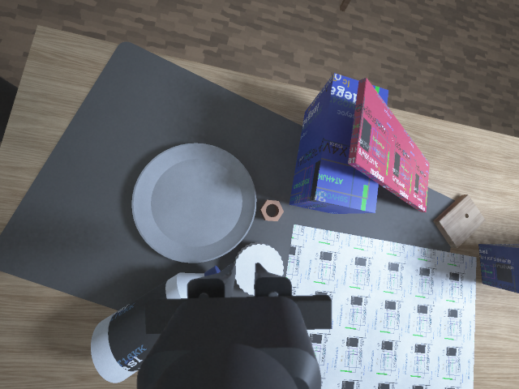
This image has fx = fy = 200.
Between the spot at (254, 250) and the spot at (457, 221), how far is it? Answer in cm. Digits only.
31

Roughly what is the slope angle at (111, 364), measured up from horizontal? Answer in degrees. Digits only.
7

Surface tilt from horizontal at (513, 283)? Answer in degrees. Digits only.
90

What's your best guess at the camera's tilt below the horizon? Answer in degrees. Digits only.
79

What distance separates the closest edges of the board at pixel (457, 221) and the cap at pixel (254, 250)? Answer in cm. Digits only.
24

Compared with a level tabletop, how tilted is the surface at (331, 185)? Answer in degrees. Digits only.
0

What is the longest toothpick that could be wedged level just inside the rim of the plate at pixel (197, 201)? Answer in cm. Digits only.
14

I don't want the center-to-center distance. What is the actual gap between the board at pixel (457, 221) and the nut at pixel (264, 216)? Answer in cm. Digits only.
24

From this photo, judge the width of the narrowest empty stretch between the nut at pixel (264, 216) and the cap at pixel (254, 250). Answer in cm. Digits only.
3

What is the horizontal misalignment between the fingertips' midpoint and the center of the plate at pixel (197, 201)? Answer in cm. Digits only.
8

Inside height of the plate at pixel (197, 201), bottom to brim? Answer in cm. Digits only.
1

